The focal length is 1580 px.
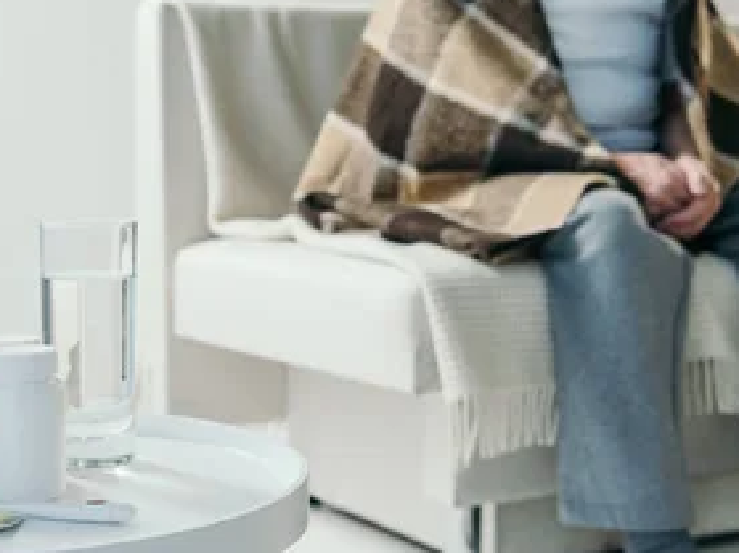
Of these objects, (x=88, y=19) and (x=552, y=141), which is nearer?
(x=552, y=141)

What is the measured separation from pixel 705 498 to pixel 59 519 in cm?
134

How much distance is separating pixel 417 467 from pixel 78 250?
3.16ft

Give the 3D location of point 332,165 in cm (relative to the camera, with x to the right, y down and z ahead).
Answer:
(-5, -15, 213)

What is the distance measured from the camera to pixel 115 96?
10.5 feet

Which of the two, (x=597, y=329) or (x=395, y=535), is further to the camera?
(x=395, y=535)

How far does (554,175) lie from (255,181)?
1.58 ft

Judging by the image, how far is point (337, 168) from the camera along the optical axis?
2.12 metres

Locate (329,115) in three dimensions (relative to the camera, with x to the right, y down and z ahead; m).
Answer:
(-0.05, -0.22, 2.16)

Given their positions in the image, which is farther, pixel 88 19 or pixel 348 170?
pixel 88 19

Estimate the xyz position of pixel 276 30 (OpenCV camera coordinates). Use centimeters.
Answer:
(-14, -36, 232)

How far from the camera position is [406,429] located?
2.02 m

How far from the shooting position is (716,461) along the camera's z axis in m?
2.06

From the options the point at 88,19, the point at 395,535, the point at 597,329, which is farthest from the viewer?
the point at 88,19

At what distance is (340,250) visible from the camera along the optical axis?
1.99 meters

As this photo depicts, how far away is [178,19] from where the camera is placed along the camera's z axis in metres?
2.24

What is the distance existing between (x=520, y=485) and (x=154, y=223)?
69cm

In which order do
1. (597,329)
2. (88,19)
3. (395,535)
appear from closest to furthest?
(597,329) → (395,535) → (88,19)

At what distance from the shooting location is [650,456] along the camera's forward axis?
1801mm

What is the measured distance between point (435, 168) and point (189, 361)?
0.47 meters

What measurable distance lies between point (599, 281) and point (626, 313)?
46mm

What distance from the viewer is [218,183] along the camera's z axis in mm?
2213

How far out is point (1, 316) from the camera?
310 centimetres
